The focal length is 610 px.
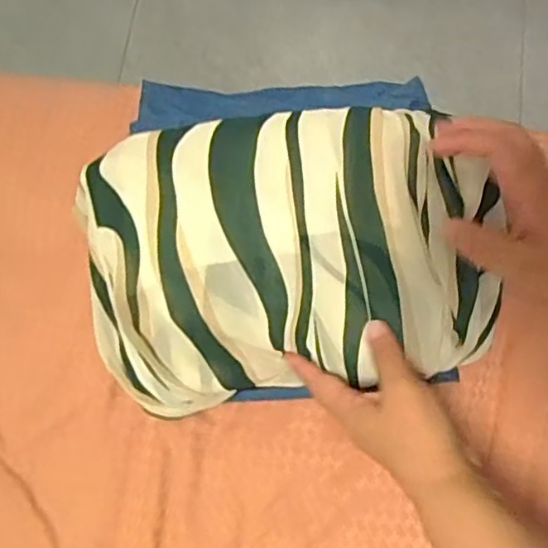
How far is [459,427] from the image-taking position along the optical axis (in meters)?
0.536

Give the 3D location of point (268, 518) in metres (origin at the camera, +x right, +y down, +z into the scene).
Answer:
(-0.004, 0.214, 0.542)

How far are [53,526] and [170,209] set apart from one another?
0.310 metres

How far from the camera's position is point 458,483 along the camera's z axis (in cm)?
34.1

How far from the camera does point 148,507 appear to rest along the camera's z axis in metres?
0.554

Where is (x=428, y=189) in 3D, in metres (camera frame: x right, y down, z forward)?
(0.115, -0.062, 0.446)

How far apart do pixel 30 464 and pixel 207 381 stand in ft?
0.680

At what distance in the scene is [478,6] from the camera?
1.329 m

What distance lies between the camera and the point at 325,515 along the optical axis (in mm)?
541

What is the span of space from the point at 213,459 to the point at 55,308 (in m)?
0.209

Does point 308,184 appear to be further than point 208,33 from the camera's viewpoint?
No

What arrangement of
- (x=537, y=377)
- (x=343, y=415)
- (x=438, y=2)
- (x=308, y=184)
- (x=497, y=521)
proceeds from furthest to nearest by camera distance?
(x=438, y=2), (x=537, y=377), (x=308, y=184), (x=343, y=415), (x=497, y=521)

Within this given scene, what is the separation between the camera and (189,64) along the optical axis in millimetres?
1231

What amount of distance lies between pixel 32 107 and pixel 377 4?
3.155 ft

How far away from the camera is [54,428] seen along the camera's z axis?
22.59 inches

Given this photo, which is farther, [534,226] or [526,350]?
[526,350]

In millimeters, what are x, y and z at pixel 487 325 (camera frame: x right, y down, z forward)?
(161, 39, 451)

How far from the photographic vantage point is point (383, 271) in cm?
43.2

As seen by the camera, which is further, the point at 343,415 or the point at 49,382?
the point at 49,382

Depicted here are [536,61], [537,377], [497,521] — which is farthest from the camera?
[536,61]

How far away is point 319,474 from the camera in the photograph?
547 millimetres

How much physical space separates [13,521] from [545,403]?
1.580 feet

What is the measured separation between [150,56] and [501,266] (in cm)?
103.3
